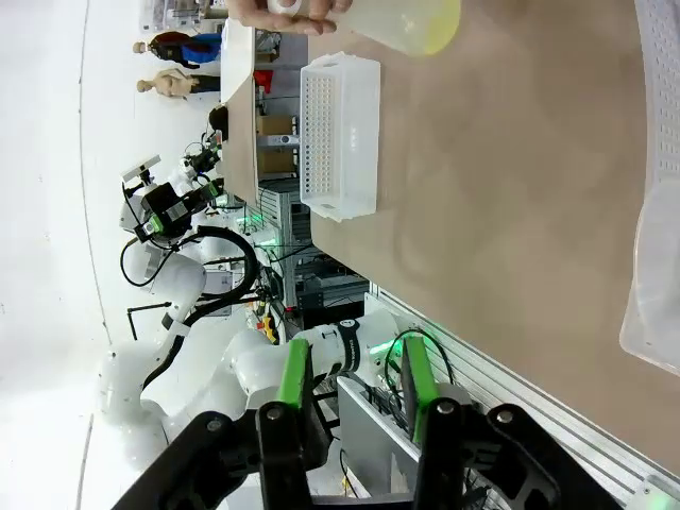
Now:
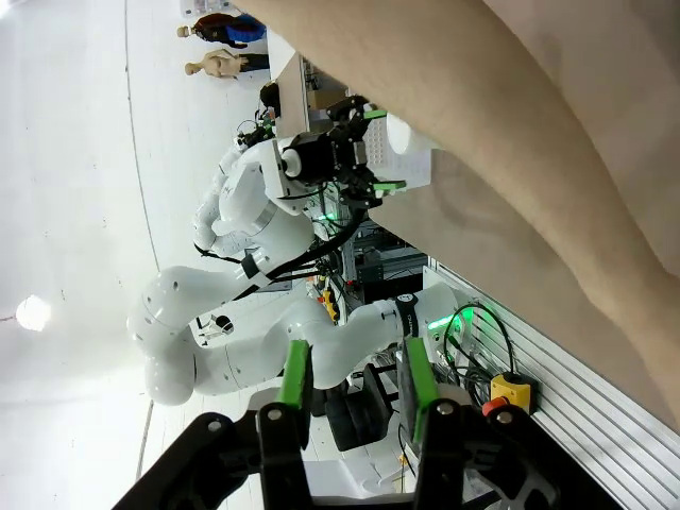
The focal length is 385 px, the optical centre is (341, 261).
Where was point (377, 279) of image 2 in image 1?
[317, 306]
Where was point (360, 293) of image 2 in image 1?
[299, 320]
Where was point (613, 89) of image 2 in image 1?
[555, 128]
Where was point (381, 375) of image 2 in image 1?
[320, 402]
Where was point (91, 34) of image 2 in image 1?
[50, 42]
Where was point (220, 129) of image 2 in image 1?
[166, 150]
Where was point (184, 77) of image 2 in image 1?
[135, 94]
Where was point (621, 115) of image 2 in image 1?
[561, 151]
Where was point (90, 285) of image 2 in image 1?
[30, 301]
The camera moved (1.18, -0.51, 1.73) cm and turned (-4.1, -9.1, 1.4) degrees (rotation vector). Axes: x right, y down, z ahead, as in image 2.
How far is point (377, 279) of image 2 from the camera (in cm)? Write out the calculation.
Match in image 1: (317, 306)
Lens distortion: small
Without the rotation = (317, 306) rotated by (4.1, 9.1, -1.4) degrees = (379, 278)
Parallax in x = 379 - 377 = 2 px, too small to triangulate
Depth by eye ≈ 224.3 cm
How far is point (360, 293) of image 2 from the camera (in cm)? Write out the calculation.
Match in image 1: (299, 320)
Lens distortion: small
Without the rotation = (299, 320) rotated by (4.1, 9.1, -1.4) degrees = (362, 292)
Parallax in x = 362 - 360 = 2 px, too small to triangulate
Depth by eye ≈ 253.8 cm
